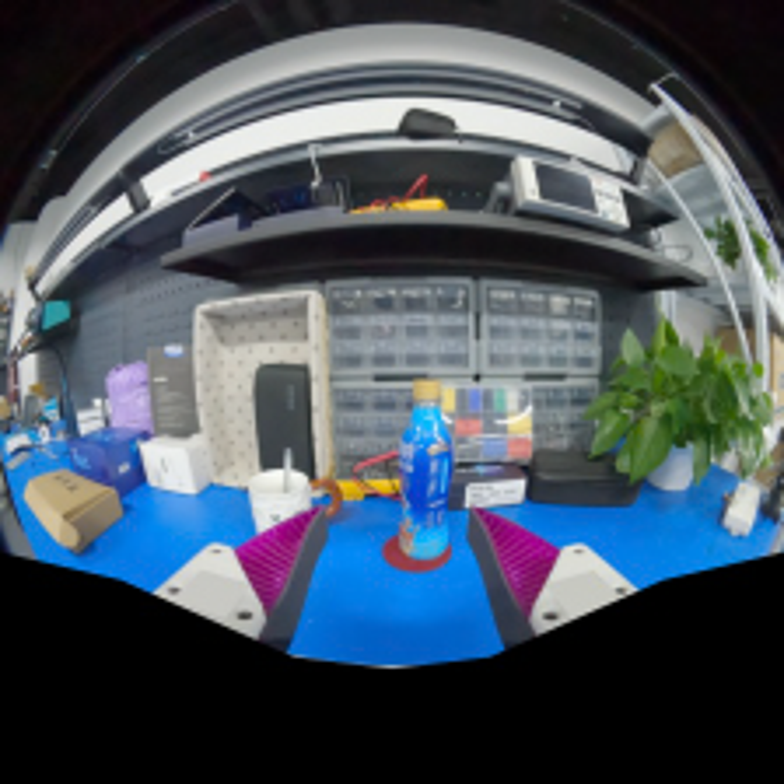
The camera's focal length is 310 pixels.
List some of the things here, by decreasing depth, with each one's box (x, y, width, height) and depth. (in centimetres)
beige fabric basket: [192, 290, 140, 196]; 54.6 cm
black case: [256, 364, 59, 116]; 47.7 cm
white box: [140, 434, 74, 60]; 44.9 cm
black case: [528, 452, 112, 56]; 41.8 cm
red round coaster: [382, 536, 70, 38]; 34.5 cm
white cup: [248, 469, 64, 63]; 31.8 cm
blue plastic bottle: [399, 378, 56, 182]; 29.9 cm

